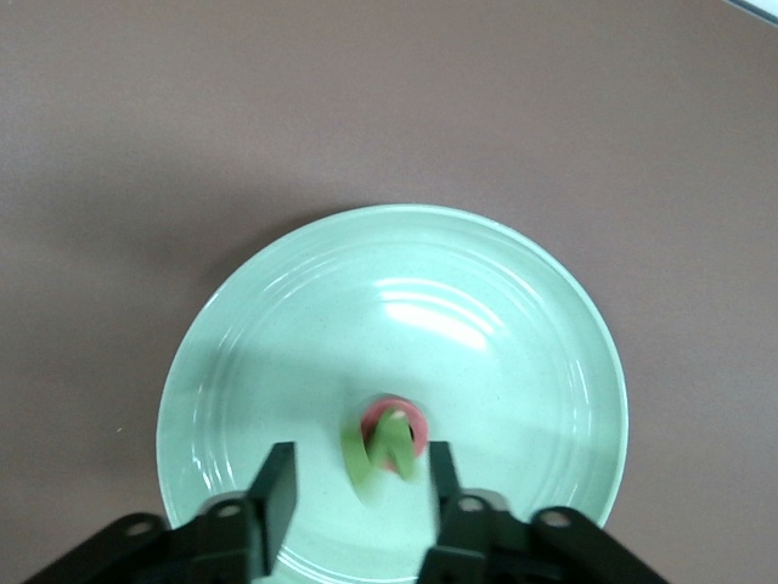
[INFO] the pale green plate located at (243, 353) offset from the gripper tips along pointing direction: 36 millimeters
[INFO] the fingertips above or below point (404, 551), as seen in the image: above
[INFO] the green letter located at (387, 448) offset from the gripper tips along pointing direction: 40 millimeters
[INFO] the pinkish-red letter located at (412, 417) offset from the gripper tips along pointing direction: 46 millimeters
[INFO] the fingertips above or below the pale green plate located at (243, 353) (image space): below
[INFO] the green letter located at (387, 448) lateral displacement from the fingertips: 9 millimeters to the right
